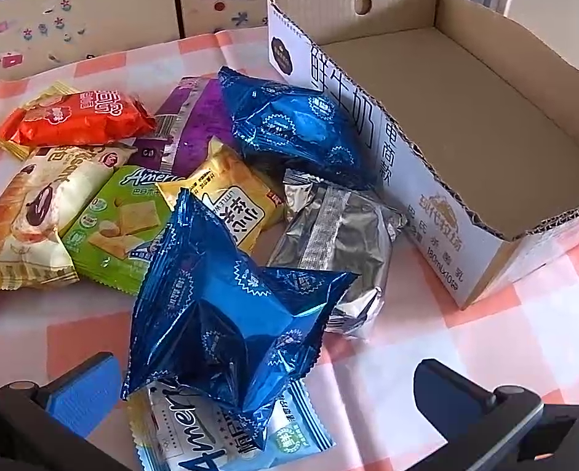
Estimate the distance from the camera to the shiny blue packet @ 218,318. Reply in plain English.
Answer: Roughly 171 mm.
how far is it the shiny blue packet @ 218,318 to pixel 499,5
Reply in plain English.
Answer: The distance is about 455 mm.
Is pixel 34,229 out past 100 mm from the camera? Return a boolean.
Answer: True
Tell me whether pixel 304,78 is closer to the camera than pixel 35,290. Return a boolean.
Answer: False
Verify: pixel 306,31 has smaller depth from the camera than pixel 571,156. Return a boolean.
Answer: False
